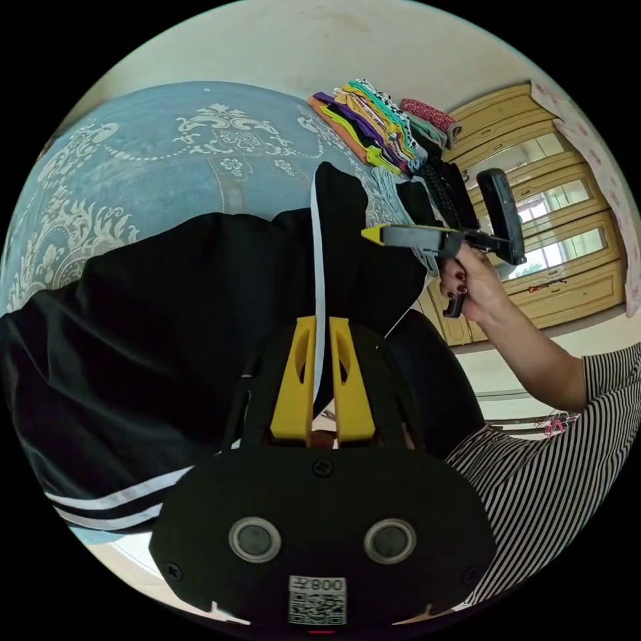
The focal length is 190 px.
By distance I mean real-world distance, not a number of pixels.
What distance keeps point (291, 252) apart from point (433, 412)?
487mm

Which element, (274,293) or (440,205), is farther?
(440,205)

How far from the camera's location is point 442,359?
1.458 ft

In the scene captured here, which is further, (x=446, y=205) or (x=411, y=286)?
(x=446, y=205)

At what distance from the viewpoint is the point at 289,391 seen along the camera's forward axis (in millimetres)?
76

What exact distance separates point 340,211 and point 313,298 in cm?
25.1

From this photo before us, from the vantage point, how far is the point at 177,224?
8.59 inches

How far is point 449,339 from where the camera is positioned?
1.948 m

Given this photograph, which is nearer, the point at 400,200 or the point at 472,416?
the point at 472,416

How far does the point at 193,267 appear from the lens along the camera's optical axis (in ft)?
0.644

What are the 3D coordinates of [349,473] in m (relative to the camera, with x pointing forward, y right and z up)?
(0.045, 0.008, -0.044)

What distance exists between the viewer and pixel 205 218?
0.656 ft

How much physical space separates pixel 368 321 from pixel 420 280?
1.043 ft

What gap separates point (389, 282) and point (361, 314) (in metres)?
0.151

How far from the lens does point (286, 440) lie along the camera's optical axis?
0.062 m

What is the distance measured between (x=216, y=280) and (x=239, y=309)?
50 millimetres

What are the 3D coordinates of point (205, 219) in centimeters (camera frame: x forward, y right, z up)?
(20.0, -15.9, 14.5)

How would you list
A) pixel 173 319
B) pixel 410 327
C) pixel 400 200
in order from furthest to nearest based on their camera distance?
1. pixel 400 200
2. pixel 410 327
3. pixel 173 319

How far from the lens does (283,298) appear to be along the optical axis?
0.274 meters

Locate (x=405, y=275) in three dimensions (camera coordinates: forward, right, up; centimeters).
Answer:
(50.0, 24.0, 14.7)

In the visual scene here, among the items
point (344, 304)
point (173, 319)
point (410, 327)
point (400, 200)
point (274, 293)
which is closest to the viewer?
point (173, 319)

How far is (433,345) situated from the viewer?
464 millimetres

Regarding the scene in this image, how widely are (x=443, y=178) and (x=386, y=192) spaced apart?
60.2 cm
